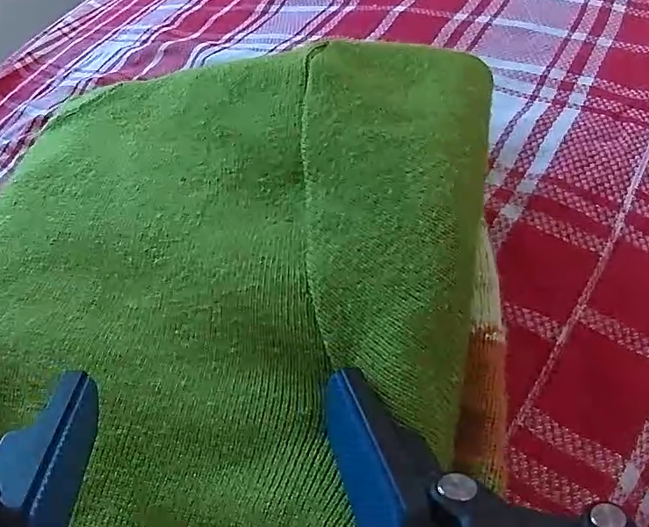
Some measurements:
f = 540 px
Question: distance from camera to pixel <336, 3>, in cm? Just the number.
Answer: 29.0

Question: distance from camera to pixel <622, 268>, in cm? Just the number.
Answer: 13.5

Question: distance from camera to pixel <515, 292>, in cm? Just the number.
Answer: 14.2

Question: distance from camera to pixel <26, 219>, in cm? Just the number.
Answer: 18.2

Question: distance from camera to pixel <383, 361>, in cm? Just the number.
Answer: 11.1

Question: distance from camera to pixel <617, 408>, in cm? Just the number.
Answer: 11.5

